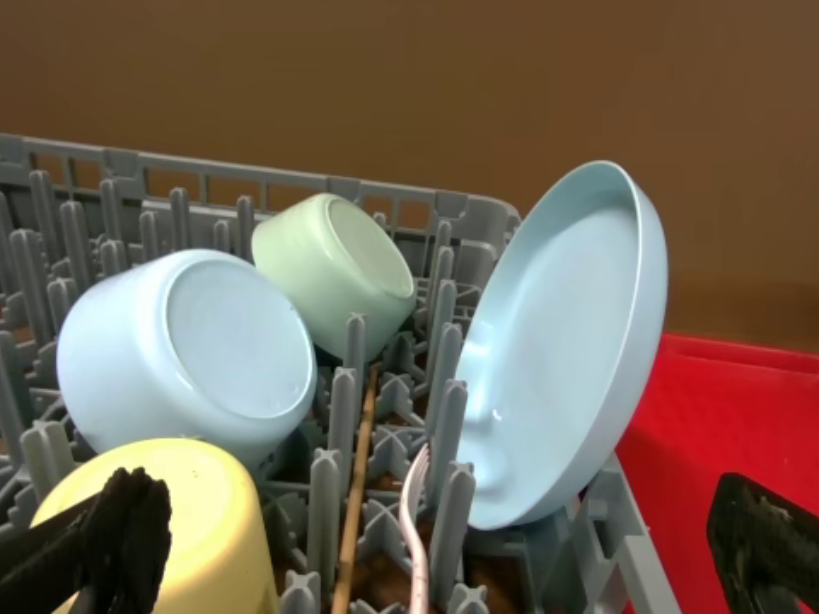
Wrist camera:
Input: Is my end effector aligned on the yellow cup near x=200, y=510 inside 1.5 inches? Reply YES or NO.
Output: NO
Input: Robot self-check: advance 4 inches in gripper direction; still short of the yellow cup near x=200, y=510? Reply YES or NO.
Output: NO
